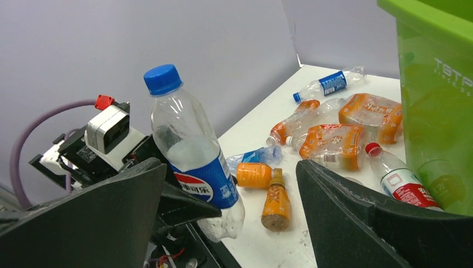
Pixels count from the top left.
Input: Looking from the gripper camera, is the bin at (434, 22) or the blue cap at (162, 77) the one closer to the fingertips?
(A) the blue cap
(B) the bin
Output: A
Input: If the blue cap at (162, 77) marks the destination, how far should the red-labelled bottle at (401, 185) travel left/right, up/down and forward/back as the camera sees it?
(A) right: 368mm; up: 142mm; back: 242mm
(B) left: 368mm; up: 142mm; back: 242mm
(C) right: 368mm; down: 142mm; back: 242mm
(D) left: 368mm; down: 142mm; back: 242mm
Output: B
